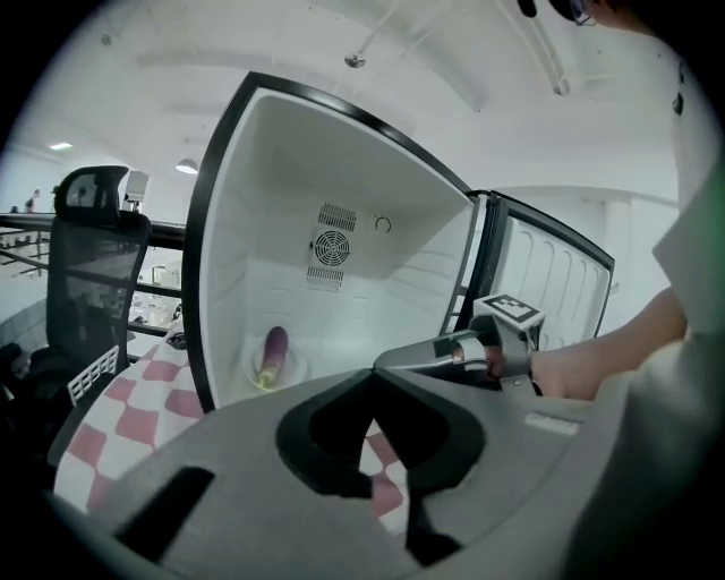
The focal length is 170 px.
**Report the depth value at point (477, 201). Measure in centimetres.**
Roughly 28.1cm from the viewpoint.

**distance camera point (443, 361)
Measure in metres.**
Estimated at 0.134m.

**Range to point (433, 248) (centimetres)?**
Estimated at 36.0cm.

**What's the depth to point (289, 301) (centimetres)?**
39.0cm.

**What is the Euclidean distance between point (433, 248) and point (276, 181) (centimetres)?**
Estimated: 36.2cm.

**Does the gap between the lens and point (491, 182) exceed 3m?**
No

